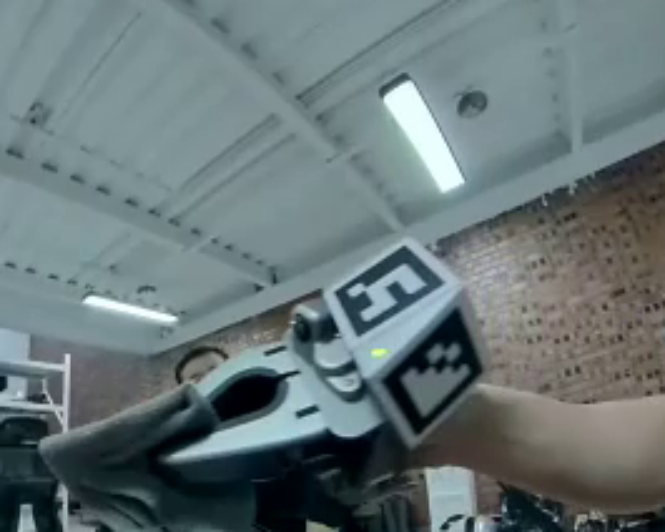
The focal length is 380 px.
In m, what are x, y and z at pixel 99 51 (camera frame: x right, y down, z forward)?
(-1.115, -1.218, 1.681)

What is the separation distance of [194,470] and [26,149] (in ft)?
9.060

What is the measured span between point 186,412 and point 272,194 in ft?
10.322

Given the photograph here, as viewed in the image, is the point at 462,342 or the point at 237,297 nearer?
the point at 462,342

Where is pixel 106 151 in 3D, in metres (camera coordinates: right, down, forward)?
(-1.458, -0.851, 2.270)

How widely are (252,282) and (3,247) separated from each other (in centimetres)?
262.7

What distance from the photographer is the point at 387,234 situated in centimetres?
386.1

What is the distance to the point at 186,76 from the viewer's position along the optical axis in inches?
80.09

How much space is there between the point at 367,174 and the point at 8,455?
324.2 cm

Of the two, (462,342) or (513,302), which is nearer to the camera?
(462,342)

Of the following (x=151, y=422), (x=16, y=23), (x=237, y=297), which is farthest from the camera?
(x=237, y=297)

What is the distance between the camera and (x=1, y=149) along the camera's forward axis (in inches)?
73.08

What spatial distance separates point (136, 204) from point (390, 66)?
209.1 cm

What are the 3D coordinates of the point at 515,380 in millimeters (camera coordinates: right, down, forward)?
(1444, 808, 2950)

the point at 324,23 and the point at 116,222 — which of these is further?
the point at 116,222

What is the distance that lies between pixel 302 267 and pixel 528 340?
7.557 ft

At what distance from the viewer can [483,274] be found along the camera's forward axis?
10.946 ft

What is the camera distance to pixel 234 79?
6.393ft

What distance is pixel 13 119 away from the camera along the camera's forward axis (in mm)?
1744

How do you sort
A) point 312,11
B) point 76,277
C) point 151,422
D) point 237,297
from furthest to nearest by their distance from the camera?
1. point 237,297
2. point 76,277
3. point 312,11
4. point 151,422

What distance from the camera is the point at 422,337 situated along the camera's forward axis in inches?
6.90

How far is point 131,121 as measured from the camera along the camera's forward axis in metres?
2.157

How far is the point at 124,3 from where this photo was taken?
1.538 meters
